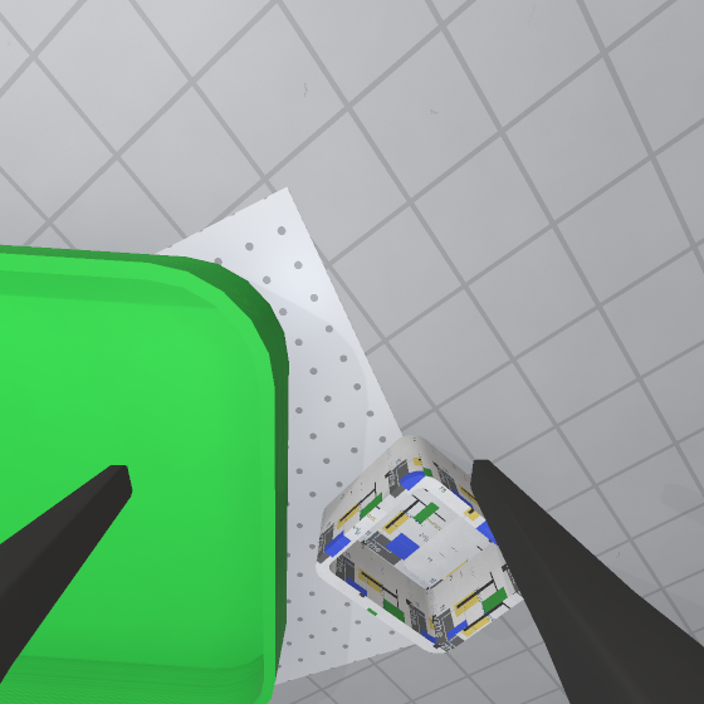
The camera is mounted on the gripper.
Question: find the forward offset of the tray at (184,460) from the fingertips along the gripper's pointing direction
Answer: roughly 95 mm

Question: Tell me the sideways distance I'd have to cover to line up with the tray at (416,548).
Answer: right by 58 mm

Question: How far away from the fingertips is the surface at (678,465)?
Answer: roughly 228 mm

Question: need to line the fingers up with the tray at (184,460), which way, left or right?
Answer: left

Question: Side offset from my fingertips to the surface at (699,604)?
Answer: right by 246 mm

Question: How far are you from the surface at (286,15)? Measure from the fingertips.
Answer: roughly 182 mm

